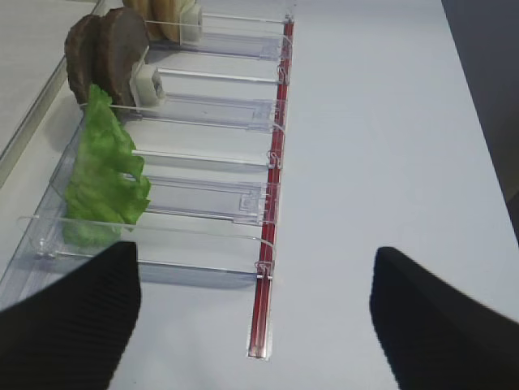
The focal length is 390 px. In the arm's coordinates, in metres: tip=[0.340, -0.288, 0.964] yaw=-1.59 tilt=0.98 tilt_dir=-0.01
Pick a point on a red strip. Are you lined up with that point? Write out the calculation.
Red strip: at (262, 300)
Spot straight below the gripper: (262, 366)
Gap right in the image ≈ 0.000 m
Gap up in the image ≈ 0.044 m
Image right, in the arm's axes = (cos(yaw), sin(yaw)) = (cos(-1.59), sin(-1.59)) = (-0.019, -1.000)
Image up, in the arm's axes = (-sin(yaw), cos(yaw)) = (1.000, -0.019)
Move = gap right * image right + gap up * image up = 0.000 * (-0.019, -1.000) + 0.044 * (1.000, -0.019) = (0.044, -0.001) m
New position = tip + move = (0.340, -0.288) + (0.044, -0.001) = (0.384, -0.289) m
Length of the move = sqrt(0.044^2 + (-0.001)^2) = 0.044 m
Lined up (within 0.02 m)? 0.044 >= 0.02, so no
